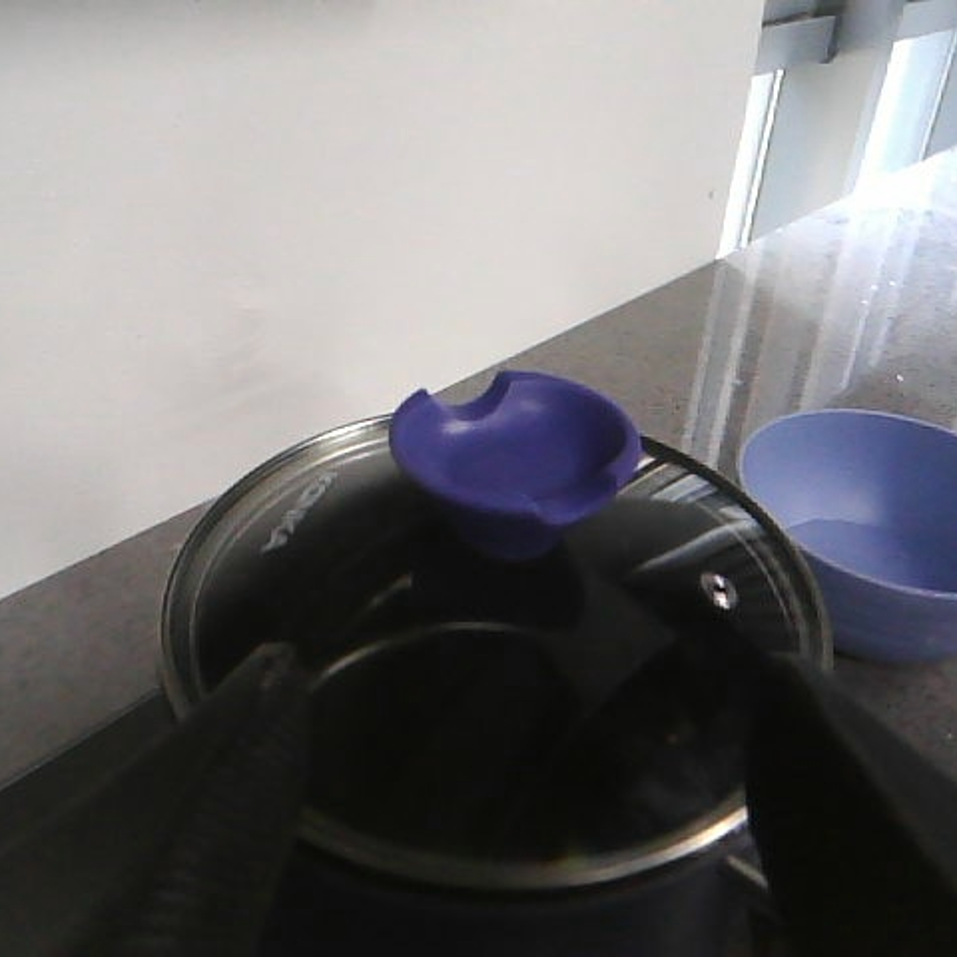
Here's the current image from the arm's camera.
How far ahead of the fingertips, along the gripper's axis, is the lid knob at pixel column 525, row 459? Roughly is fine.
0.13 metres.
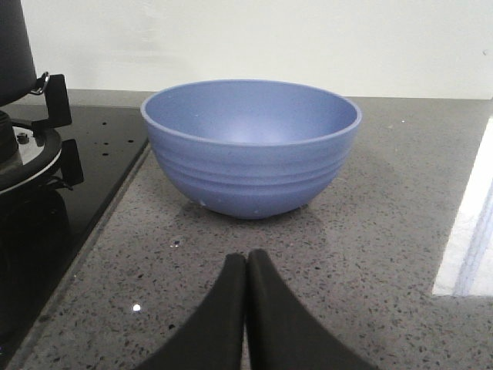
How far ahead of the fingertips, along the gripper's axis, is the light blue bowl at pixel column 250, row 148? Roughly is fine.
0.09 metres.
